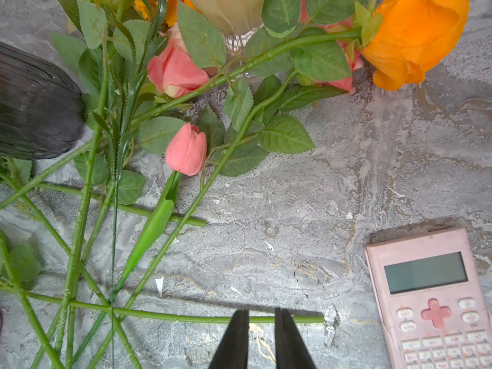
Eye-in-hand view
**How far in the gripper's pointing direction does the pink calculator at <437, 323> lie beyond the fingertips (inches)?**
2.3 inches

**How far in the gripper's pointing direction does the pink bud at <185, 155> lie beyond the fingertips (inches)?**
5.3 inches

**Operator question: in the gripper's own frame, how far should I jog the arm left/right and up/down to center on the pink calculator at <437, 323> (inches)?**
5.6 inches right / 3.2 inches down

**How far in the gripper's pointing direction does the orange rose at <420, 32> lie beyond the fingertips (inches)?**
4.6 inches

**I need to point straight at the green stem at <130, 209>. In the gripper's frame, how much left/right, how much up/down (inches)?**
5.8 inches left / 1.3 inches down

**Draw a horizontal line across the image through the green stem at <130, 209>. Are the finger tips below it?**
yes

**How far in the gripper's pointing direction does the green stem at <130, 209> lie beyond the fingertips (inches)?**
5.7 inches

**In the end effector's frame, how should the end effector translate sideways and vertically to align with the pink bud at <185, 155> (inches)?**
2.9 inches left / 1.1 inches up

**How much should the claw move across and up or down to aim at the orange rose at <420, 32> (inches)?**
4.1 inches right / 4.5 inches up

